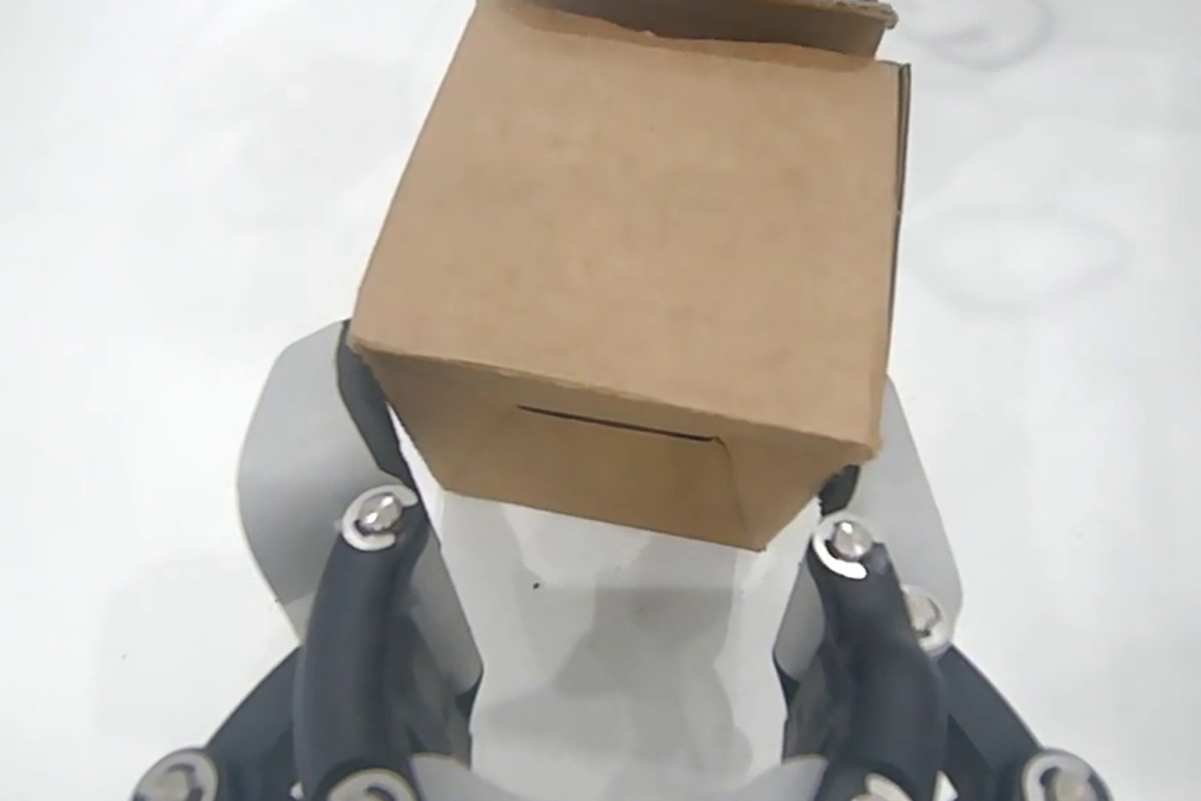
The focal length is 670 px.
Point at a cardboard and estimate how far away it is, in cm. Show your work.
Location: (627, 292)
Opposite edges: (390, 208), (892, 289)
Apparent size = √((892 − 390)² + (289 − 208)²) = 508 px
Physical size ≈ 7.7 cm
Distance = focal length × physical size / apparent size = 670 × 7.7 / 508 = 10.2 cm
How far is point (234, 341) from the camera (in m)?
0.187
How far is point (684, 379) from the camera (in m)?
0.089
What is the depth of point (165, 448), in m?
0.172
